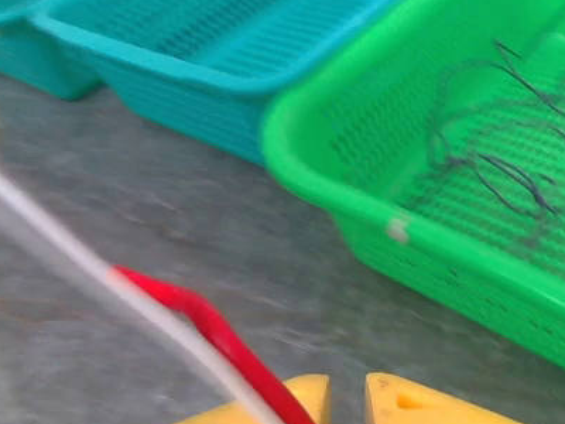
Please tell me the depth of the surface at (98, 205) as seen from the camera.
42.8 cm
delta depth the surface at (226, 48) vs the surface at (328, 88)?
24.5 cm
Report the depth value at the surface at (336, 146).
33.0 cm
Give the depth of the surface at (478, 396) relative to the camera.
26.4 cm
